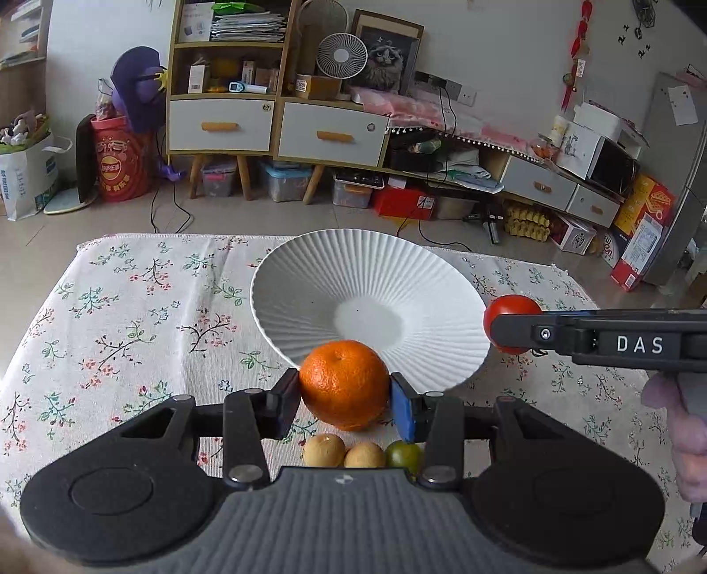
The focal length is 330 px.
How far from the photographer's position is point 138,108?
0.837 meters

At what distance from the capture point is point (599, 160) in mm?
1122

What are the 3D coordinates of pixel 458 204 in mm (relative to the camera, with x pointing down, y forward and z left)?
(-417, 1299, -487)

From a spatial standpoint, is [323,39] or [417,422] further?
[323,39]

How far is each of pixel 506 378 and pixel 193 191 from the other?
3.887 feet

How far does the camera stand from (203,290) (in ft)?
0.989

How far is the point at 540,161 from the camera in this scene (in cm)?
115.1

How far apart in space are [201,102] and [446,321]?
1.031m

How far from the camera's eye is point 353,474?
6.1 centimetres

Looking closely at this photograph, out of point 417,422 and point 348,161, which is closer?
point 417,422

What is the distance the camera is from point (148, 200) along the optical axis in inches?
41.27

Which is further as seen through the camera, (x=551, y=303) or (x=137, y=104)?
(x=137, y=104)

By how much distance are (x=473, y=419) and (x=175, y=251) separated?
35.2 centimetres

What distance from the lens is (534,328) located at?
0.140 m

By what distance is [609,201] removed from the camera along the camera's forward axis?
1316 mm

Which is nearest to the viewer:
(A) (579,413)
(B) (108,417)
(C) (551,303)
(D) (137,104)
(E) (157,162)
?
(B) (108,417)

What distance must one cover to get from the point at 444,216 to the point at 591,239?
97.2 centimetres

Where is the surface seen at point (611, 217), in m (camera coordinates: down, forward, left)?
(-0.492, 1.391, -1.551)

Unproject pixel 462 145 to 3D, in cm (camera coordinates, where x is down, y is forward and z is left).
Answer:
(-62.2, 114.6, -47.2)

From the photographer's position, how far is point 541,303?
404mm

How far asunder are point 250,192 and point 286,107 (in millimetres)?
358

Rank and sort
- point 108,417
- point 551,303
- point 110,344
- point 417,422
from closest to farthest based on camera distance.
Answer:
1. point 417,422
2. point 108,417
3. point 110,344
4. point 551,303

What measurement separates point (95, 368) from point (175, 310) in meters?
0.095
